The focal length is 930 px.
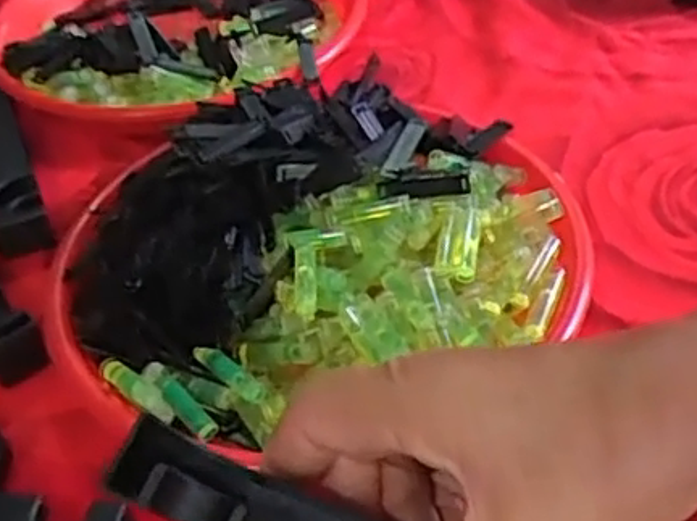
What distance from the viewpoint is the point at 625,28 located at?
25.23 inches

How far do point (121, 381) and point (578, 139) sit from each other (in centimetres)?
30.0

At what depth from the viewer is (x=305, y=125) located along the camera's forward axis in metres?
0.472

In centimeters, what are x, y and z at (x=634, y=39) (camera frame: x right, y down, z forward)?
(19.5, -15.1, 62.9)

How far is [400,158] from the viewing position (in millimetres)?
463

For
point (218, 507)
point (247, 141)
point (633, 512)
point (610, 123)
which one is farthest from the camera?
point (610, 123)

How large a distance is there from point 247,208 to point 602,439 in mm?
246

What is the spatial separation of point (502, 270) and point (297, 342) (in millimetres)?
102

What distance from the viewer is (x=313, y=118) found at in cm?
47.7

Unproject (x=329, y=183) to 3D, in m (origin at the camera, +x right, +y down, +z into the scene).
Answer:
(-0.009, -0.038, 0.452)

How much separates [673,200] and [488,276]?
0.138 m

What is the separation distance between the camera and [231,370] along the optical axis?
402mm

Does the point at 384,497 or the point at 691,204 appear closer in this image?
the point at 384,497

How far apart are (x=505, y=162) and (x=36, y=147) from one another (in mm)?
282

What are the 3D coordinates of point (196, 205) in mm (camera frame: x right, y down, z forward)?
(-70, -25, 431)

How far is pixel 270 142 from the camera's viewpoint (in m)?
0.458

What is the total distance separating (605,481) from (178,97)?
39.9 cm

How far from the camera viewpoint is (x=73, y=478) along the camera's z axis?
1.320ft

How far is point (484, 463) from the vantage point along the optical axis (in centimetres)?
23.3

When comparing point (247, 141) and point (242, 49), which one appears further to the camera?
point (242, 49)

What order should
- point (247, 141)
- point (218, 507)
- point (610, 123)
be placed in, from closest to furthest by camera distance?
point (218, 507) → point (247, 141) → point (610, 123)

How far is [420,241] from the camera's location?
0.441 meters

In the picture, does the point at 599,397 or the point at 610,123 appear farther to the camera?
the point at 610,123
